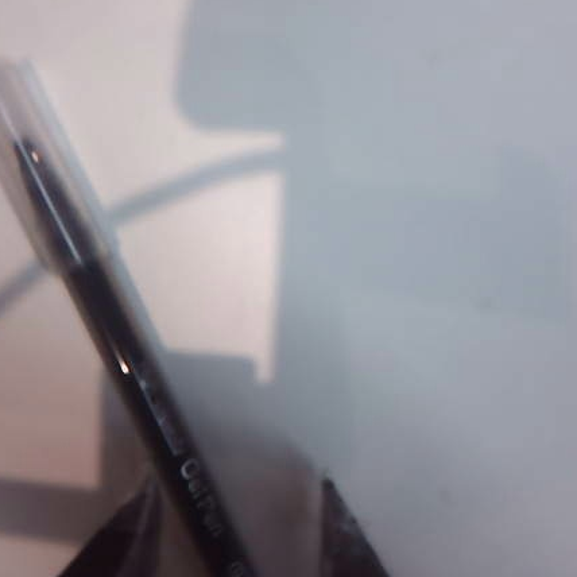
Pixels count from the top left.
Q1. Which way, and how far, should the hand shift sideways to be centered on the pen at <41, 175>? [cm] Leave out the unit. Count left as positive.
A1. 3.9

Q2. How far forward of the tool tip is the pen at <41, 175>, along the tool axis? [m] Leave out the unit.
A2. 0.041

